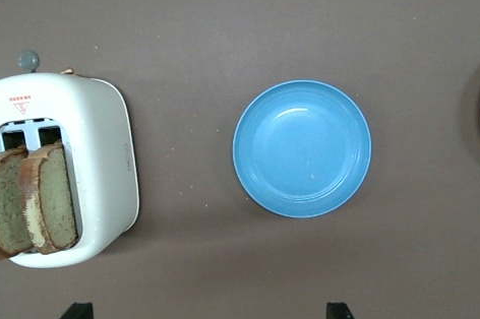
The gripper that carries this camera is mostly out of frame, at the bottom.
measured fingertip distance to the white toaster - 12.8 inches
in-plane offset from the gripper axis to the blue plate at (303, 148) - right: 4.3 inches / up: 1.8 inches
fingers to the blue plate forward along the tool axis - 16.6 inches
